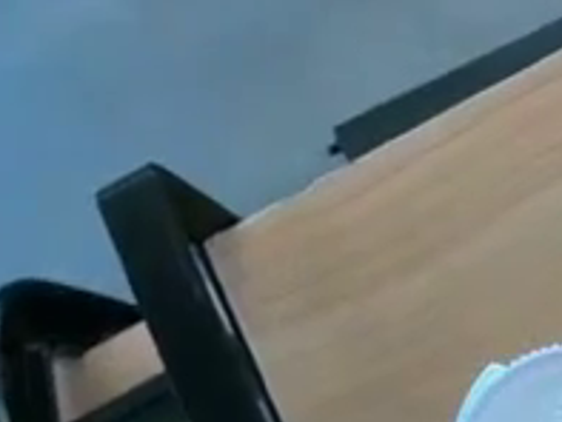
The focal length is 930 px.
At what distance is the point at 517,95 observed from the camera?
0.557 feet

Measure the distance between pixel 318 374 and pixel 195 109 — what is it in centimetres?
108.7

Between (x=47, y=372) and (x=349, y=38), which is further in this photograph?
(x=349, y=38)

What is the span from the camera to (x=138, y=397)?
1.097 feet

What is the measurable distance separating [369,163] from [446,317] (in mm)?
33

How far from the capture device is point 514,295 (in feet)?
0.524

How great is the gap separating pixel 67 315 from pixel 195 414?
212 mm

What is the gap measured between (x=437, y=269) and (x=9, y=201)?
1195mm

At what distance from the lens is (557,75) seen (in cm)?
16.8

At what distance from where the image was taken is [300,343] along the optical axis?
0.172 m

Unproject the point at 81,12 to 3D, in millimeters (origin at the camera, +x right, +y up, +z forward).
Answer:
(-247, 253, 1336)

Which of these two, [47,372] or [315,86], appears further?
[315,86]

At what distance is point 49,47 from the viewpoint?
1341 millimetres

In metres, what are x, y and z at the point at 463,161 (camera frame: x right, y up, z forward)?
(0.034, 0.009, 0.170)

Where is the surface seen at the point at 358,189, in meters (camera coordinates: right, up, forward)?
(0.015, 0.004, 0.176)

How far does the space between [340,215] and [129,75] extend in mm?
1141

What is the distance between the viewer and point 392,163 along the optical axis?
0.175 m

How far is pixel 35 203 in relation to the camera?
1.291m

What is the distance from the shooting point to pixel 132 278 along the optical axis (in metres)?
0.152

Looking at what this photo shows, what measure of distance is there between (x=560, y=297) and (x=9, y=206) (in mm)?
1209
